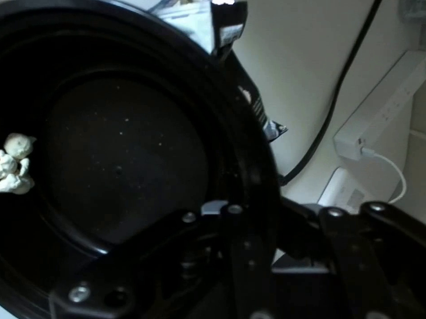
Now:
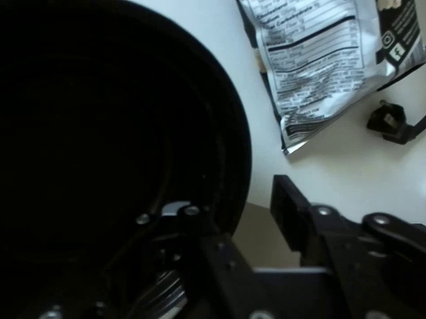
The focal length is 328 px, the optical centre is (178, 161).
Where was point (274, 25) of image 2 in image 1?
hidden
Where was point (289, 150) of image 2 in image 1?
hidden
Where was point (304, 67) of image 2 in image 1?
hidden
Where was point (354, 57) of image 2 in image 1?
hidden
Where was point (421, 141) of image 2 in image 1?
[293, 182]
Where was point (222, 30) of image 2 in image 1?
hidden
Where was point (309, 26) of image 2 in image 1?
hidden
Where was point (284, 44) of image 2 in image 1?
hidden
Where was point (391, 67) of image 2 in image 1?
hidden
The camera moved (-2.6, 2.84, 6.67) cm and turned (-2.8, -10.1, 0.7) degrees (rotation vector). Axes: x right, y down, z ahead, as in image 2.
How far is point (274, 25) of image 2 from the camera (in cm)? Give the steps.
Same point in image 1: hidden, so can't triangulate
Depth by eye: about 18.9 cm
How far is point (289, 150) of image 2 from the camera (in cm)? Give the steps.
Same point in image 1: hidden, so can't triangulate
Depth by eye: about 26.7 cm
